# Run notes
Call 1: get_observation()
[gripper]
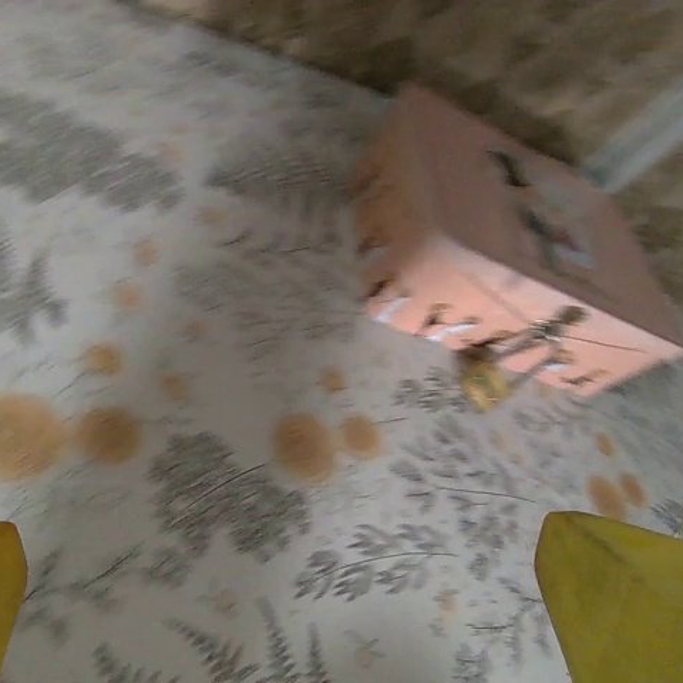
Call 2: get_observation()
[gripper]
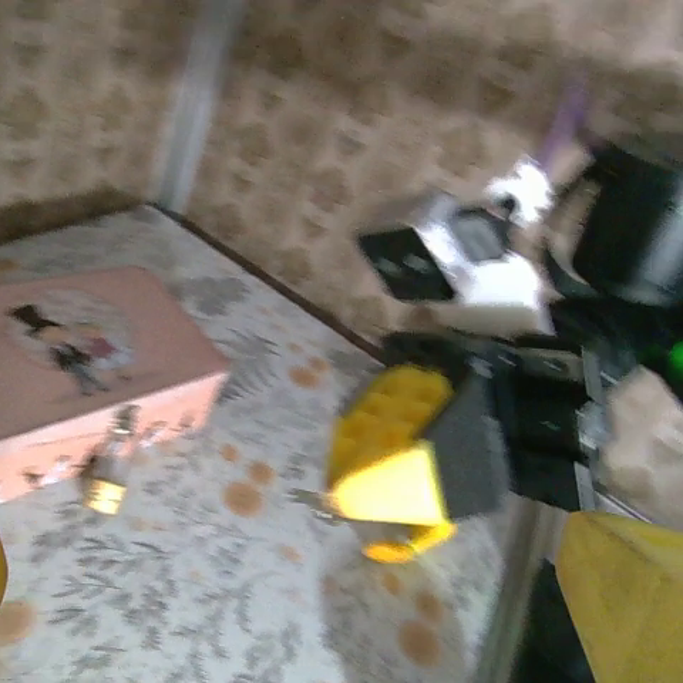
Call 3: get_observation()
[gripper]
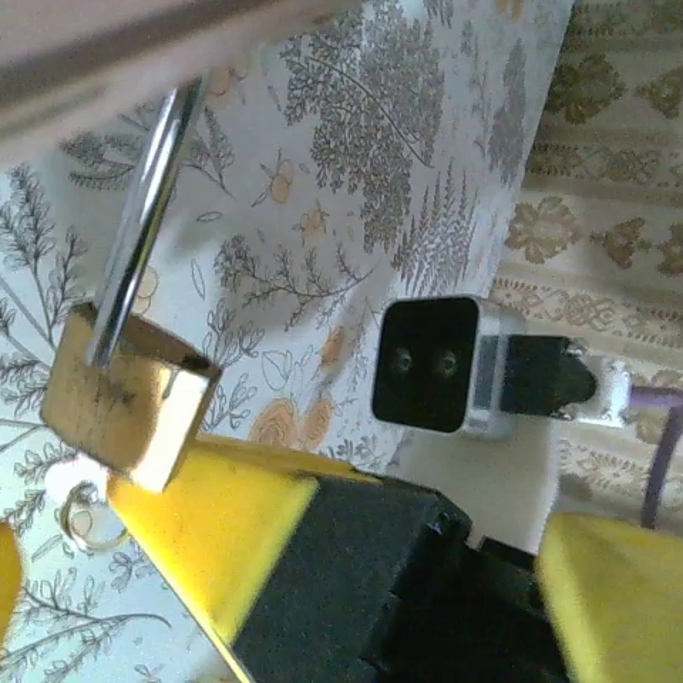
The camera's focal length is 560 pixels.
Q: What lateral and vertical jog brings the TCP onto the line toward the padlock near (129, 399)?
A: Left: 1.1 inches; up: 0.7 inches.
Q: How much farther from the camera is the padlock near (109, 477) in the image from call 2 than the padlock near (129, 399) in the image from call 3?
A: 15.4 inches.
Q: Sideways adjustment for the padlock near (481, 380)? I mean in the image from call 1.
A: Right: 5.7 inches.
